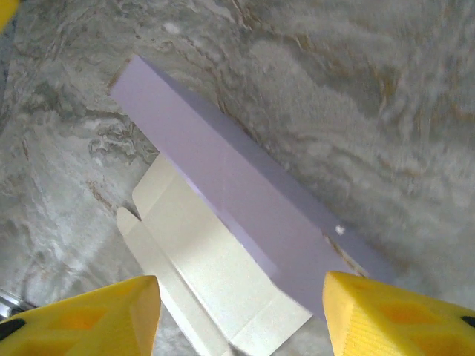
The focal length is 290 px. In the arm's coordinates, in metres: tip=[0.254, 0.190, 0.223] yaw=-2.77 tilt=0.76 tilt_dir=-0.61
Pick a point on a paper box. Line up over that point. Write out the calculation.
Paper box: pixel (221, 300)
Going straight down, the gripper lands at: (300, 263)
Error right in the picture: about -0.133 m
Error up in the picture: about -0.061 m
Picture right, in the arm's axes = (cos(yaw), sin(yaw)) = (cos(-2.77), sin(-2.77)) = (-0.932, -0.363)
Picture up, in the arm's axes = (-sin(yaw), cos(yaw)) = (0.363, -0.932)
Move = error right * picture right + error up * picture up = -0.133 * (-0.932, -0.363) + (-0.061) * (0.363, -0.932) = (0.102, 0.105) m
Goal = tip + move = (0.254, 0.190) + (0.102, 0.105) = (0.356, 0.295) m
Distance to move = sqrt(0.102^2 + 0.105^2) = 0.146 m
Lined up before the move (within 0.02 m)? 0.146 >= 0.02, so no
